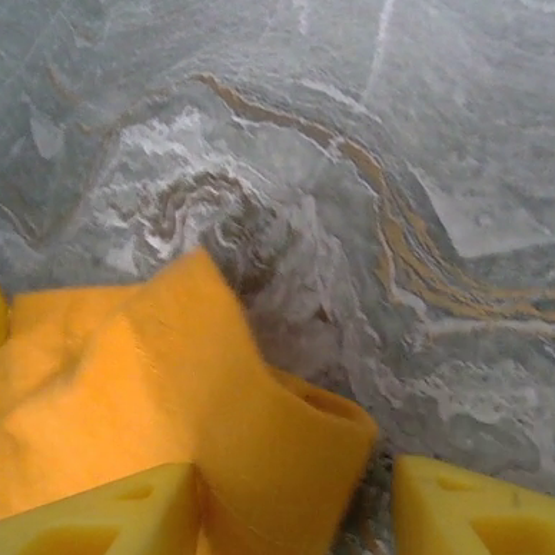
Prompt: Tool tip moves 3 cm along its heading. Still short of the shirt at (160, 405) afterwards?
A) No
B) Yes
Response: A

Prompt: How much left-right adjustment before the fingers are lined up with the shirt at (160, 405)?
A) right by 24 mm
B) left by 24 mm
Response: B

